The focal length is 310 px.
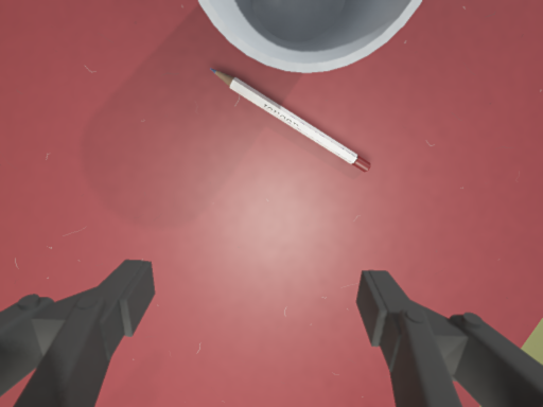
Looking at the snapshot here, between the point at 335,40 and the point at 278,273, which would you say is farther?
the point at 278,273

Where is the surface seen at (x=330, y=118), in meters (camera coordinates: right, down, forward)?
(0.038, -0.055, 0.201)

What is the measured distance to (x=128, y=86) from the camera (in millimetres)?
196

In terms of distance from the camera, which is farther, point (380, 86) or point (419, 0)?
point (380, 86)

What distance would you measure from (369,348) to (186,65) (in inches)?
10.58

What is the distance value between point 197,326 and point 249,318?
47 millimetres

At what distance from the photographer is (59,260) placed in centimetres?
24.8

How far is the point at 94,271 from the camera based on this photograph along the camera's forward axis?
252 millimetres

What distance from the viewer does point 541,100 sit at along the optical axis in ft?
0.636

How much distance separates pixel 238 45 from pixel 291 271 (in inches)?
7.00

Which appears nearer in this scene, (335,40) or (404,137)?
(335,40)

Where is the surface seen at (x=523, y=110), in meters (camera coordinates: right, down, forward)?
(0.158, -0.058, 0.197)

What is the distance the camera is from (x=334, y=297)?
25.7 cm

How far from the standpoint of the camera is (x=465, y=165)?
0.211m

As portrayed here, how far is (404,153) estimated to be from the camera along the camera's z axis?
0.209 m

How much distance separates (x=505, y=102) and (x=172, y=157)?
0.710 feet

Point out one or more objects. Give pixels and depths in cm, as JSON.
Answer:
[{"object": "pencil", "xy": [294, 121], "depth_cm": 19.6}]

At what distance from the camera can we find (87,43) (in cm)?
18.7
